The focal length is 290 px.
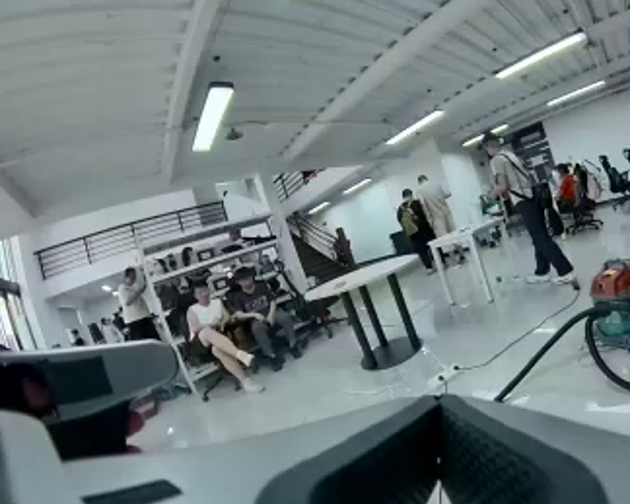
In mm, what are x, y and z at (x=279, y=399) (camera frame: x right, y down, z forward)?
(-377, 1284, 2576)

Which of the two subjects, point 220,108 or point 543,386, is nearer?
point 543,386

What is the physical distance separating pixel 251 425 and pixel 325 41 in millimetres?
3435

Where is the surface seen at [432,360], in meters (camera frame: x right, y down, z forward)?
(0.834, 0.837, 2.014)

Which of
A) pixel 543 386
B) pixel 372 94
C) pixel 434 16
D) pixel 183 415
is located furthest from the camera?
pixel 372 94

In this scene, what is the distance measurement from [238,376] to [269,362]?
0.741 metres

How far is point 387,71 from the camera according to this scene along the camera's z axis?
294.5cm

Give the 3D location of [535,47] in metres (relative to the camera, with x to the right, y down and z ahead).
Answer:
(2.760, -2.952, 2.777)

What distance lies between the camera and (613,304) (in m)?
0.938

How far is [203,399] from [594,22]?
6.771 metres

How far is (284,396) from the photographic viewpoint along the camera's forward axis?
2.610m

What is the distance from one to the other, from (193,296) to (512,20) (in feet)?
16.406

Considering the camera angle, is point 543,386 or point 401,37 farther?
point 401,37

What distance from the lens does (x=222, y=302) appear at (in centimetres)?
395.1

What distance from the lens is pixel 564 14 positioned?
2004 mm

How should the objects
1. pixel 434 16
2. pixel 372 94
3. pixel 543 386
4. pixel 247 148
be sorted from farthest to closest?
1. pixel 247 148
2. pixel 372 94
3. pixel 434 16
4. pixel 543 386

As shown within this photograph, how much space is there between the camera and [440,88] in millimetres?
3932

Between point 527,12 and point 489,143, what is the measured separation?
1.683 meters

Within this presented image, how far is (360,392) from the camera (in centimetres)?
205.1

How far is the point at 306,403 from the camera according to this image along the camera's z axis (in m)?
2.266

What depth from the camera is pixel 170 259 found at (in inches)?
167.25

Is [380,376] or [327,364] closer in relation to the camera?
[380,376]

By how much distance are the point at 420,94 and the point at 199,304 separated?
13.945 feet
